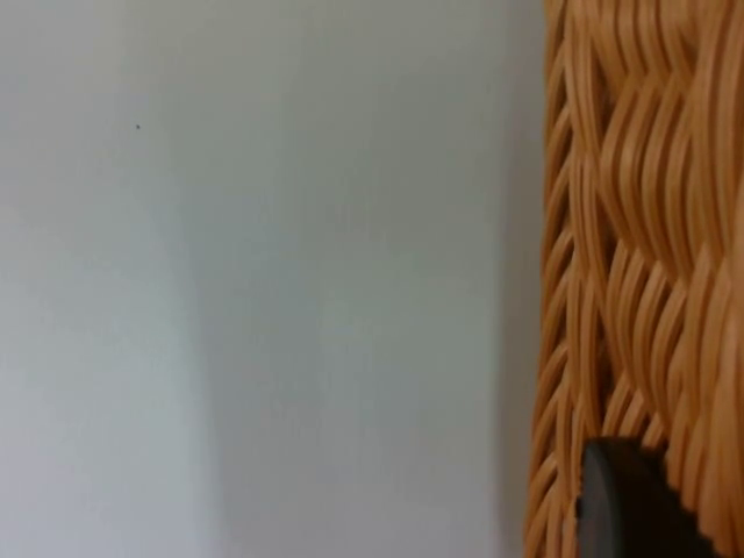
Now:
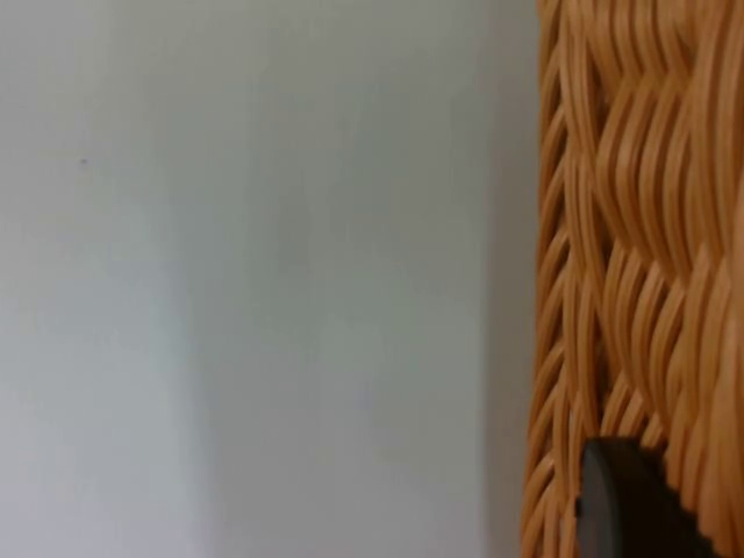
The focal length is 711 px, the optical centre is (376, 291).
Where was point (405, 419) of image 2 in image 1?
[444, 371]
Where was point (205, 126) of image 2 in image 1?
[249, 90]
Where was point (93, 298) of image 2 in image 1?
[151, 252]
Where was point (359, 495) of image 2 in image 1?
[402, 444]
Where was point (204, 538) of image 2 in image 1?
[256, 481]
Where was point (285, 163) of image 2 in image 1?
[324, 124]
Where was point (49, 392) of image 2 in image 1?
[113, 340]
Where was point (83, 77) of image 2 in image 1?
[138, 46]
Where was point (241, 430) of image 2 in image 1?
[289, 379]
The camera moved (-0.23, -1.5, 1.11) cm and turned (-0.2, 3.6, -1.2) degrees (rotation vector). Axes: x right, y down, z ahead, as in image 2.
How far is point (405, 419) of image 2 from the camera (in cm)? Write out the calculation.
Match in image 1: (444, 371)
Lens distortion: small
Corrected for the turn = (444, 371) rotated by (0.2, -3.6, 1.2) degrees = (397, 369)
Disparity in y = 369 - 419 = -50 px
Pixels from centre = 369 - 291 = 78 px
Depth = (focal length * move down - pixels from centre * move ahead) / disparity = (711 * (-1.5) - 78 * 1.11) / (-50) = (-1066.5 - 86.58) / (-50) = -1153.08 / (-50) = 23.1 cm
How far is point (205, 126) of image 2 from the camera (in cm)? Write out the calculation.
Match in image 1: (249, 90)
Lens distortion: small
Corrected for the turn = (249, 90) rotated by (0.2, -3.6, 1.2) degrees = (207, 82)
Disparity in y = 82 - 126 = -44 px
Pixels from centre = 82 - 291 = -209 px
Depth = (focal length * move down - pixels from centre * move ahead) / disparity = (711 * (-1.5) - (-209) * 1.11) / (-44) = (-1066.5 - (-231.99)) / (-44) = -834.51 / (-44) = 19.0 cm
